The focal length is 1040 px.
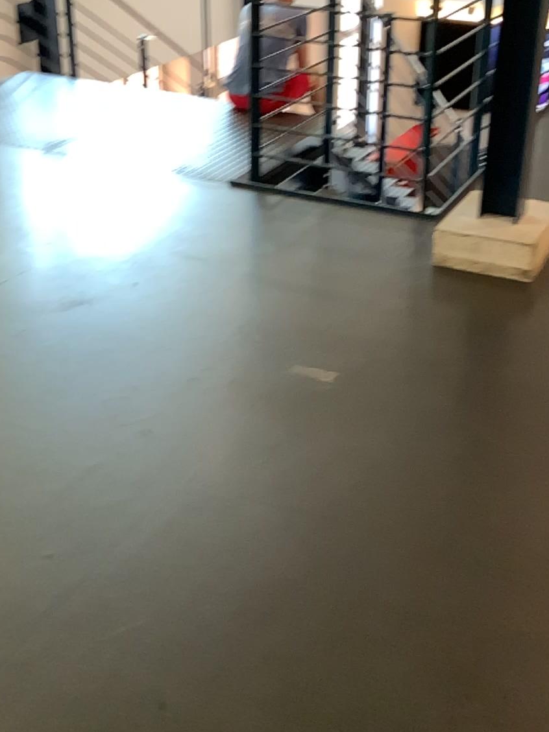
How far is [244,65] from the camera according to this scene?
4.53 m

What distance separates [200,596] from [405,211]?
2.47 metres

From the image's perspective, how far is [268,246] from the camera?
4.04 m

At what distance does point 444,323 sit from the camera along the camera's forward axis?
346 centimetres

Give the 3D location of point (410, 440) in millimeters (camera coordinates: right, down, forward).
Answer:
(370, 201, 2835)

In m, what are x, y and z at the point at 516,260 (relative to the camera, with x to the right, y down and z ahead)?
(0.88, -0.38, 3.73)

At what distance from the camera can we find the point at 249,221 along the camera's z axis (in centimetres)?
426

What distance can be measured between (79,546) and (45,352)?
0.98m

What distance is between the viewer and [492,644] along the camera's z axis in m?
2.15

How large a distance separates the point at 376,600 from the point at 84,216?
2.54 m

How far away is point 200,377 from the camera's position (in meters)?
3.13

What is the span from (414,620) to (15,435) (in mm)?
1217

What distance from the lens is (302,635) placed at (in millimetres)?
2178

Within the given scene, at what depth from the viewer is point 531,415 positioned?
2943 mm

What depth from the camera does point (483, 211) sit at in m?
3.93

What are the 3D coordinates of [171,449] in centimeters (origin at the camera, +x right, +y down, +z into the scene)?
(-27, 22, 279)

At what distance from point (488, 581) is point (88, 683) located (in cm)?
87
